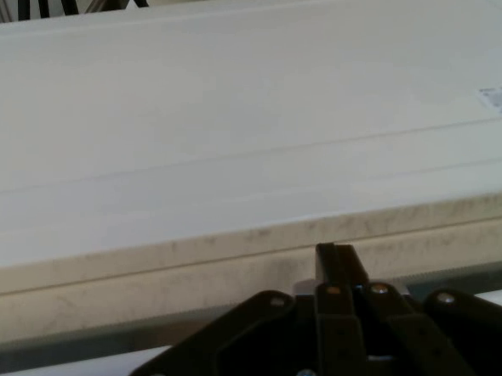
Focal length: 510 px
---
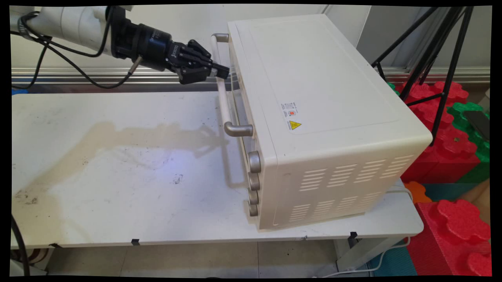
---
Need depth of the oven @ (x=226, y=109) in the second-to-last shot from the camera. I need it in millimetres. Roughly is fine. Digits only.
305
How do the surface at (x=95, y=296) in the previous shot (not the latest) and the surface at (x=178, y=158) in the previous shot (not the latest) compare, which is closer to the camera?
surface at (x=95, y=296) in the previous shot (not the latest)
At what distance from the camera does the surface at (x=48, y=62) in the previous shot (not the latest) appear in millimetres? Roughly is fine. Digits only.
371
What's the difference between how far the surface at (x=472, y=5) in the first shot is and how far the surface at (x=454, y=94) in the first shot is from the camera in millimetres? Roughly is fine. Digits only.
105
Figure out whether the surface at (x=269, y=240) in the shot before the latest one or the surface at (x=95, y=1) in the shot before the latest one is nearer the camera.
surface at (x=269, y=240) in the shot before the latest one
